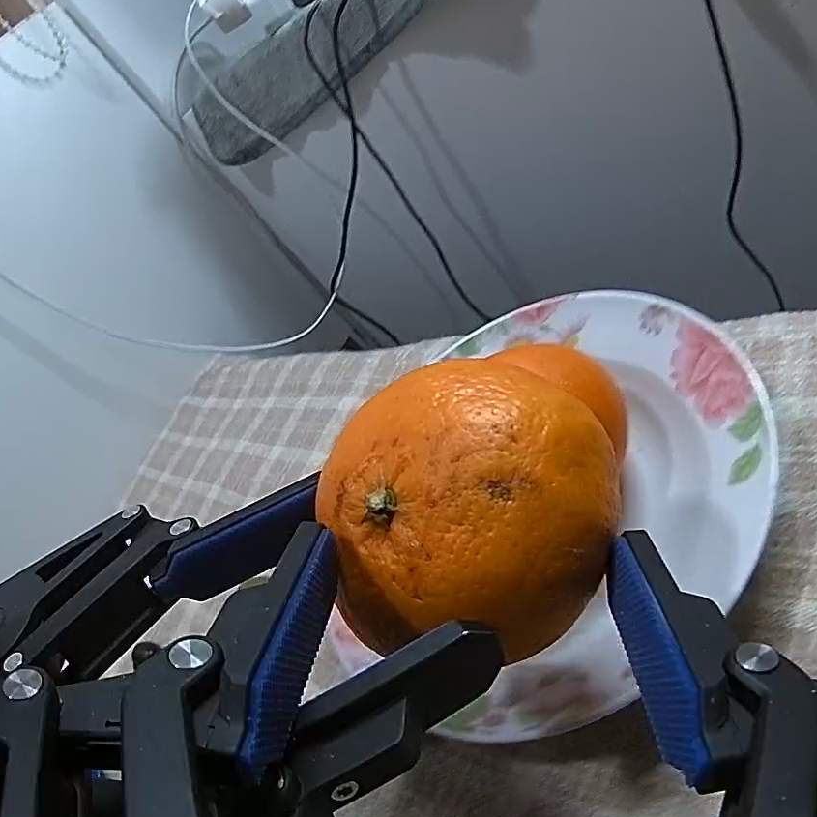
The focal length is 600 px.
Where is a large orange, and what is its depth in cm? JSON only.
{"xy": [470, 486], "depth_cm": 10.9}
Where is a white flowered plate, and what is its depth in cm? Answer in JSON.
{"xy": [701, 469], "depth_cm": 18.2}
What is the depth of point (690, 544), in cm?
16.9
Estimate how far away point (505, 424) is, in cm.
11.5
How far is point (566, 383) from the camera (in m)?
0.168
